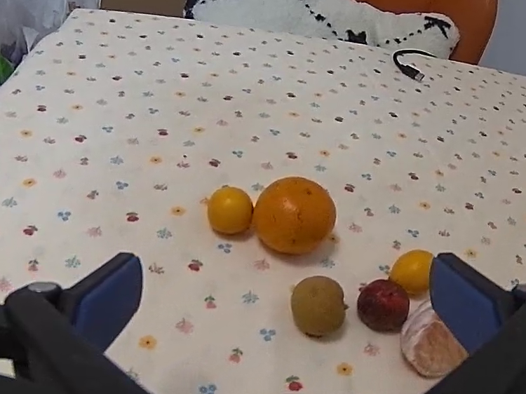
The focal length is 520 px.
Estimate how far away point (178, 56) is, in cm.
45.1
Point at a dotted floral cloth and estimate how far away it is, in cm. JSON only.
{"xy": [102, 151], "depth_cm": 31.7}
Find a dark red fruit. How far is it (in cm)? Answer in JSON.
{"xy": [382, 303], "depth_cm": 24.0}
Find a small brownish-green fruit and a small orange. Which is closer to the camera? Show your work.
Small brownish-green fruit: at (315, 299), depth ≈ 22.9 cm
Small orange: at (230, 207), depth ≈ 27.2 cm
Depths: 22.9 < 27.2
Closer to the camera: small brownish-green fruit
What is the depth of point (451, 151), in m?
0.42
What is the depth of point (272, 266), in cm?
27.0
